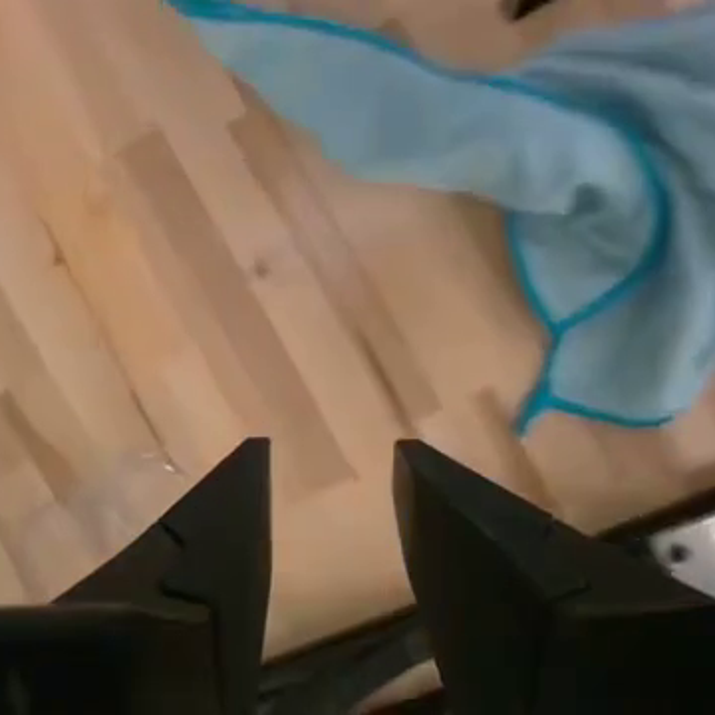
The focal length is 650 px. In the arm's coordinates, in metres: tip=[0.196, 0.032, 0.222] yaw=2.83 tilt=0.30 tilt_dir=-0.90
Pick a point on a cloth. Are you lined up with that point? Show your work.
Cloth: pixel (694, 155)
Going straight down, the gripper lands at: (420, 306)
Gap right in the picture ~ 0.112 m
Gap up in the picture ~ 0.071 m
Picture right, in the arm's axes = (cos(yaw), sin(yaw)) = (cos(2.83), sin(2.83)) = (-0.952, 0.307)
Picture up, in the arm's axes = (-sin(yaw), cos(yaw)) = (-0.307, -0.952)
Move = gap right * picture right + gap up * picture up = 0.112 * (-0.952, 0.307) + 0.071 * (-0.307, -0.952) = (-0.128, -0.033) m
Goal = tip + move = (0.196, 0.032) + (-0.128, -0.033) = (0.068, -0.001) m
Length of the move = sqrt((-0.128)**2 + (-0.033)**2) = 0.132 m
Lined up (within 0.02 m)? 0.132 >= 0.02, so no
